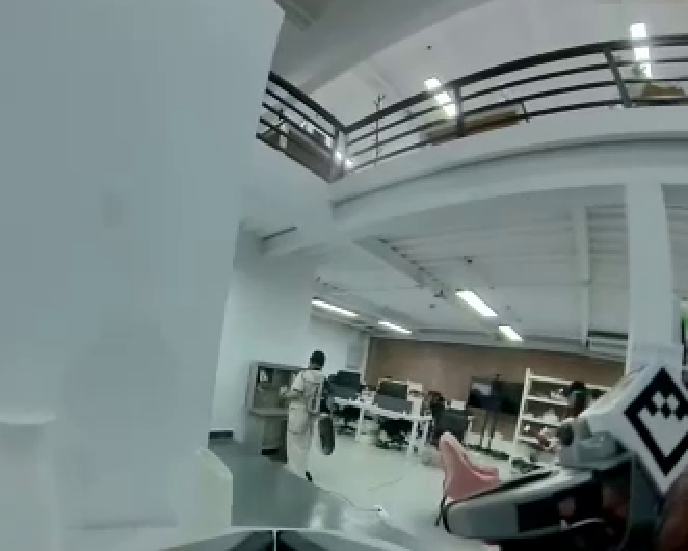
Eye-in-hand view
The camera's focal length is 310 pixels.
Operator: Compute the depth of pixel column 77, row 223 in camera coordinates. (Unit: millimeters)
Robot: I'd say 398 millimeters.
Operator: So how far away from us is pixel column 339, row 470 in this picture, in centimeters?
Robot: The camera is 326.6 centimeters from pixel column 339, row 470.
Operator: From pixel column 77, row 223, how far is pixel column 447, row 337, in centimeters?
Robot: Straight line: 552.0 centimeters.
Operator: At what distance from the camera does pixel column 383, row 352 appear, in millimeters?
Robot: Around 5008 millimeters.
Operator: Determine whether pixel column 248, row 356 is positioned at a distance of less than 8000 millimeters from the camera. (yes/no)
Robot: yes
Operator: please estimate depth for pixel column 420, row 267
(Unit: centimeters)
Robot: 428.0 centimeters or so.
